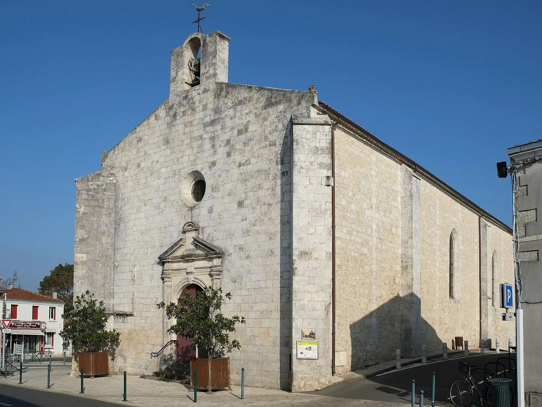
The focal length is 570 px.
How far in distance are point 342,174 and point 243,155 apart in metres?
3.00

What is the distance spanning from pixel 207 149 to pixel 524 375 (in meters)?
11.4

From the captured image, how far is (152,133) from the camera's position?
20.3m

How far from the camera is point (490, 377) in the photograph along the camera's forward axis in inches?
442

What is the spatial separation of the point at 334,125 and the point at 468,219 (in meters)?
13.9

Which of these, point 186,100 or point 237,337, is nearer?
point 237,337

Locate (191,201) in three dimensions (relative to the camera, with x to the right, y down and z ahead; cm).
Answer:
(-262, -6, 1873)

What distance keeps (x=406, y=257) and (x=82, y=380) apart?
1114 centimetres

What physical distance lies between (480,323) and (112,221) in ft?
58.1

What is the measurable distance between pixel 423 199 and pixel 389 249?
153 inches

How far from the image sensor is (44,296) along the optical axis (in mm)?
47234

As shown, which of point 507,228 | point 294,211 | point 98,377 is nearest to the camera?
point 294,211

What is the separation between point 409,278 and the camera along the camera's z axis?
1956cm

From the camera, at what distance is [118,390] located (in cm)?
1564

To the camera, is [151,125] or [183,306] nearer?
[183,306]

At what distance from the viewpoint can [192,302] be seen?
15.4 m

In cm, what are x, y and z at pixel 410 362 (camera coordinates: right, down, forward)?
(442, 501, 1804)

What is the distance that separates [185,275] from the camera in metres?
18.1

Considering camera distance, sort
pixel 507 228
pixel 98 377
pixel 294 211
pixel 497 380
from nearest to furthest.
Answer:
pixel 497 380
pixel 294 211
pixel 98 377
pixel 507 228

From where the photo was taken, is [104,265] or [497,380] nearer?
[497,380]

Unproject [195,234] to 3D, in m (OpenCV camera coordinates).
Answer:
(-2.39, 0.98, 17.98)

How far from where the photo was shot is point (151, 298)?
753 inches

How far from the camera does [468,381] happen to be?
37.5ft
